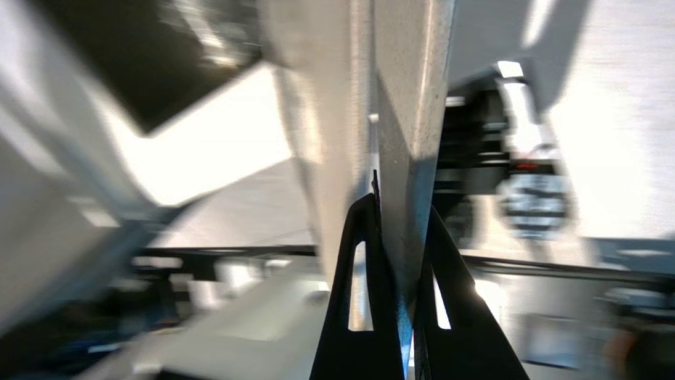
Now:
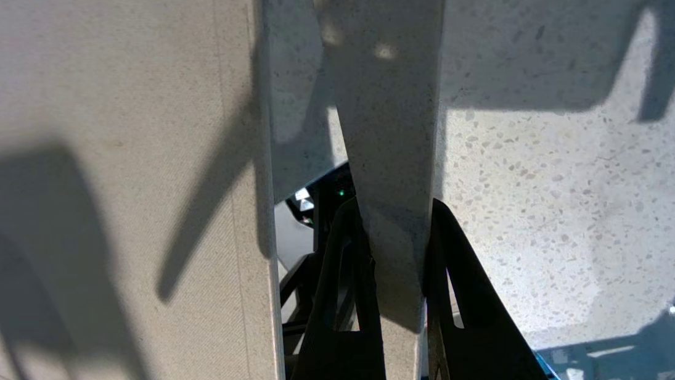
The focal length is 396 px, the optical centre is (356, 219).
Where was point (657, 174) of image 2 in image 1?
out of view
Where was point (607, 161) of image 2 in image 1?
[659, 88]
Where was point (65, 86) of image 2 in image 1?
out of view
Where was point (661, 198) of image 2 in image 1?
out of view
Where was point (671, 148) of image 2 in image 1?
out of view
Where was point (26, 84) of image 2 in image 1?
out of view
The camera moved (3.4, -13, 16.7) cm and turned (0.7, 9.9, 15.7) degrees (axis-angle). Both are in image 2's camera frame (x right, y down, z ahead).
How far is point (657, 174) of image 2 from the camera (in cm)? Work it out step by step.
In image 1: out of view, so can't triangulate
Depth by eye ≈ 18.6 cm
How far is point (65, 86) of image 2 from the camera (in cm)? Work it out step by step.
In image 1: out of view, so can't triangulate
Depth by eye ≈ 15.7 cm
